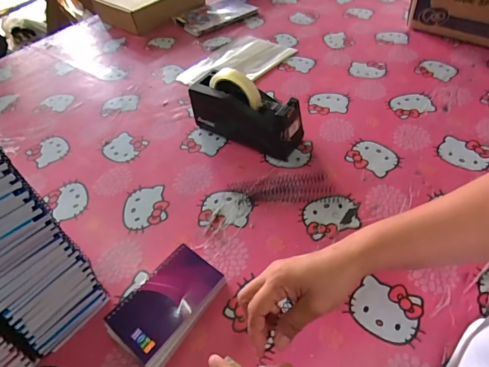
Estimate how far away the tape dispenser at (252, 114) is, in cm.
64.8
